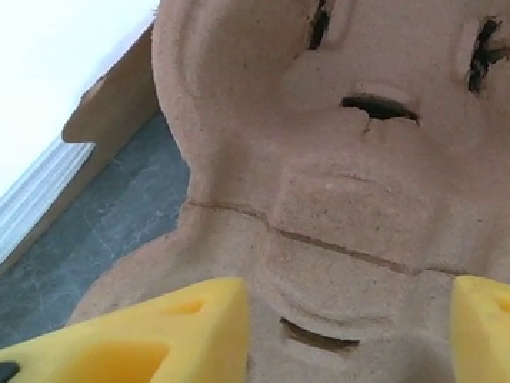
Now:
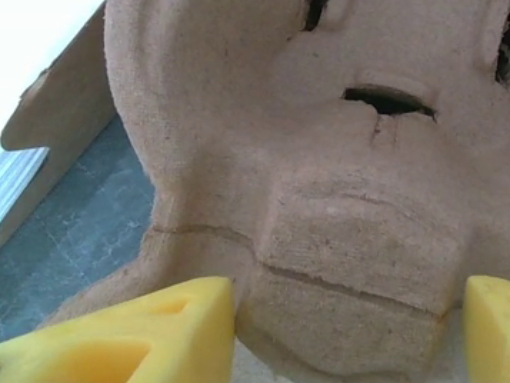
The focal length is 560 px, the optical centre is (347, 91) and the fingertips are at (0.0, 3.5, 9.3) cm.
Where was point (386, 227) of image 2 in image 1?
[372, 199]
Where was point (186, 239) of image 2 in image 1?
[214, 212]
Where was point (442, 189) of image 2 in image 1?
[417, 172]
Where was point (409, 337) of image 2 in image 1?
[390, 287]
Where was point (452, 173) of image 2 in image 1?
[428, 163]
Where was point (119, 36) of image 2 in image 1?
[164, 51]
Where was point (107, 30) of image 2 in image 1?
[155, 46]
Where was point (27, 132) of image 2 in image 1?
[82, 127]
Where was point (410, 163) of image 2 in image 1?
[393, 152]
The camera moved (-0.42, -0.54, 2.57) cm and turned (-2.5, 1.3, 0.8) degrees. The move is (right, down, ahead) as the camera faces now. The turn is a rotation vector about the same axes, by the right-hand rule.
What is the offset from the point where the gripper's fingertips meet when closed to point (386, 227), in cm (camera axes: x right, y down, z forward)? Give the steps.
In image 1: (372, 199)
Lens distortion: small
Corrected for the turn = (372, 199) rotated by (2.5, -1.3, -0.8) degrees = (360, 174)
Disparity in y = 174 − 227 = -53 px
Pixels from centre = 174 − 91 = 83 px
Depth = (focal length × move down − pixels from centre × move ahead) / disparity = (560 × (-0.54) − 83 × 2.57) / (-53) = (-302.4 − 213.31) / (-53) = -515.71 / (-53) = 9.7 cm
Right of the camera = (x − centre x) × depth / focal length = (386 − 347) × 9.7 / 560 = 0.7 cm
Down from the camera = (y − centre y) × depth / focal length = (227 − 91) × 9.7 / 560 = 2.4 cm
Offset = (right, down, depth) − fingertips = (0.7, 2.4, 9.7) − (0.0, 3.5, 9.3) = (0.7, -1.1, 0.4) cm
If I closed now, would that point be between the fingertips? maybe
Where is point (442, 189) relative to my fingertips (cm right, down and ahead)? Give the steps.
In image 1: (417, 172)
Lens distortion: small
Corrected for the turn = (417, 172) rotated by (2.5, -1.3, -0.8) degrees = (405, 146)
Disparity in y = 146 − 189 = -43 px
Pixels from centre = 146 − 91 = 55 px
Depth = (focal length × move down − pixels from centre × move ahead) / disparity = (560 × (-0.54) − 55 × 2.57) / (-43) = (-302.4 − 141.35) / (-43) = -443.75 / (-43) = 10.3 cm
Right of the camera = (x − centre x) × depth / focal length = (442 − 347) × 10.3 / 560 = 1.7 cm
Down from the camera = (y − centre y) × depth / focal length = (189 − 91) × 10.3 / 560 = 1.8 cm
Offset = (right, down, depth) − fingertips = (1.7, 1.8, 10.3) − (0.0, 3.5, 9.3) = (1.7, -1.7, 1.0) cm
If I closed now, would that point be between the fingertips? no
